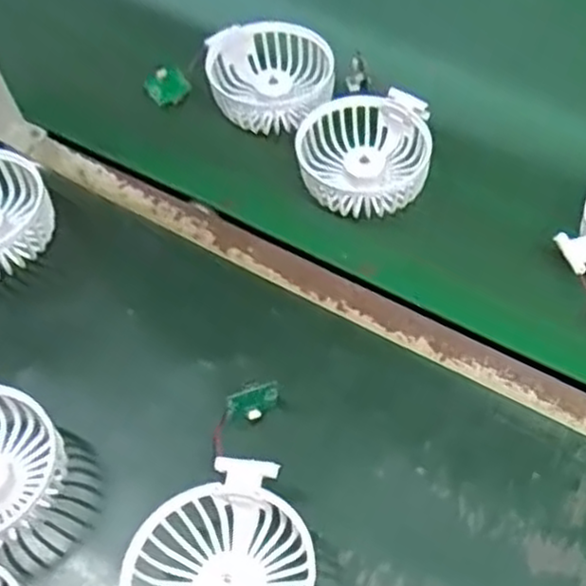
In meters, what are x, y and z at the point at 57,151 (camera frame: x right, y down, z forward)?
(-0.154, -0.089, 0.554)

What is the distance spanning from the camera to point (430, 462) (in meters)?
0.384

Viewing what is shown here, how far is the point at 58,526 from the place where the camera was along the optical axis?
1.320ft

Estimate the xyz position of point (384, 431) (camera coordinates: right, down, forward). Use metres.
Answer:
(0.052, 0.080, 0.402)

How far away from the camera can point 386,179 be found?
0.507m

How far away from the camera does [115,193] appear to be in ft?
1.729

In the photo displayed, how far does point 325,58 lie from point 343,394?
265 millimetres

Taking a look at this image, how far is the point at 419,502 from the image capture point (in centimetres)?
37.2

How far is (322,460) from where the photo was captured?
0.395 m

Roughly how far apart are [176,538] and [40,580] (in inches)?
3.81

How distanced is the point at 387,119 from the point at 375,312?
148 mm

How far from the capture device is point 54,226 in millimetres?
499

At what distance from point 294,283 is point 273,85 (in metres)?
0.174

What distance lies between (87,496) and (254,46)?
0.353 meters

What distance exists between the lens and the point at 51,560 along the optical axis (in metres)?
0.407

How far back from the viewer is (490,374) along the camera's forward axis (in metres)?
0.418

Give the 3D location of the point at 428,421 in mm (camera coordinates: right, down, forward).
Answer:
(77, 74, 401)

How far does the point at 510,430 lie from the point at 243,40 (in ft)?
1.176
